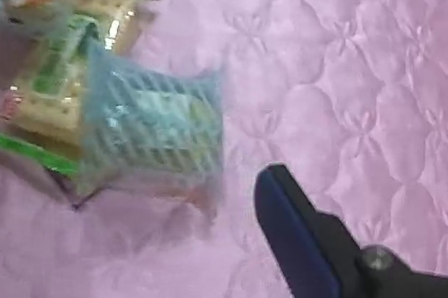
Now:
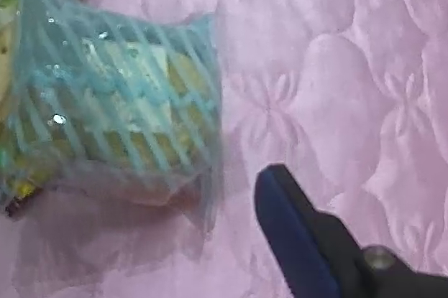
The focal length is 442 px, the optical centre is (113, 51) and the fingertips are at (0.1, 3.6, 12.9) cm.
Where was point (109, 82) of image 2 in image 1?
[152, 116]
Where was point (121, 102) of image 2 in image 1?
[160, 130]
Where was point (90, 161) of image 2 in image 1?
[140, 167]
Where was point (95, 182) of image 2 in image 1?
[138, 184]
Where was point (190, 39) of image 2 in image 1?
[203, 90]
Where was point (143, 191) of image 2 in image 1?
[170, 189]
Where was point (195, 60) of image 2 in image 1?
[206, 103]
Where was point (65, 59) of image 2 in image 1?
[125, 101]
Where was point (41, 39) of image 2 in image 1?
[109, 88]
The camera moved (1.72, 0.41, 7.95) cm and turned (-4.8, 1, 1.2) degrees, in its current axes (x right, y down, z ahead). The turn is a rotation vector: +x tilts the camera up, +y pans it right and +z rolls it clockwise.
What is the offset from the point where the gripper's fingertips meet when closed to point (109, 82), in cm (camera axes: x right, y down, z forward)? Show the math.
In image 1: (152, 116)
Lens distortion: small
Corrected for the turn = (152, 116) rotated by (4.8, -1, -1.2) degrees = (145, 78)
Disparity in x = 145 - 109 = 36 px
Pixels from centre = 145 - 113 = 32 px
Depth = (focal length · move right - pixels from centre · move ahead) / disparity = (442 · 1.72 - 32 · 7.95) / 36 = (760.24 - 254.4) / 36 = 505.84 / 36 = 14.1 cm
Right of the camera = (x - centre x) · depth / focal length = (109 - 113) · 14.1 / 442 = -0.1 cm
Down from the camera = (y - centre y) · depth / focal length = (82 - 51) · 14.1 / 442 = 1.0 cm
Offset = (right, down, depth) - fingertips = (-0.1, 1.0, 14.1) - (0.1, 3.6, 12.9) = (-0.2, -2.6, 1.2) cm
Between the fingers? no
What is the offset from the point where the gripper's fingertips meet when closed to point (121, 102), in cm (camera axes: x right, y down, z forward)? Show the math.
In image 1: (160, 130)
Lens distortion: small
Corrected for the turn = (160, 130) rotated by (4.8, -1, -1.2) degrees = (153, 91)
Disparity in x = 153 - 121 = 32 px
Pixels from centre = 153 - 113 = 40 px
Depth = (focal length · move right - pixels from centre · move ahead) / disparity = (442 · 1.72 - 40 · 7.95) / 32 = (760.24 - 318) / 32 = 442.24 / 32 = 13.8 cm
Right of the camera = (x - centre x) · depth / focal length = (121 - 113) · 13.8 / 442 = 0.2 cm
Down from the camera = (y - centre y) · depth / focal length = (102 - 51) · 13.8 / 442 = 1.6 cm
Offset = (right, down, depth) - fingertips = (0.2, 1.6, 13.8) - (0.1, 3.6, 12.9) = (0.1, -2.0, 0.9) cm
Between the fingers? maybe
